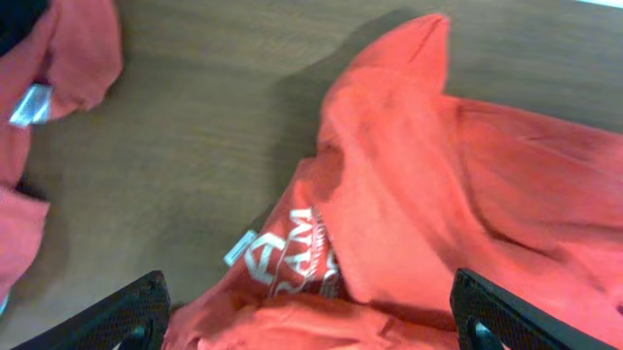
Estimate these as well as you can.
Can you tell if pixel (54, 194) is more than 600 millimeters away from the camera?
No
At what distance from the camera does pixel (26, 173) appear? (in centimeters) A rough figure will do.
27 centimeters
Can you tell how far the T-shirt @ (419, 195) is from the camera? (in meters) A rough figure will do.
0.27 meters
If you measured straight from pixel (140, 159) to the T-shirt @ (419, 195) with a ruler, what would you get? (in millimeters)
250 millimeters
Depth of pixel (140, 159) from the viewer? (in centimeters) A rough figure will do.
29 centimeters
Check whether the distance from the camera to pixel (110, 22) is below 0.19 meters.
No
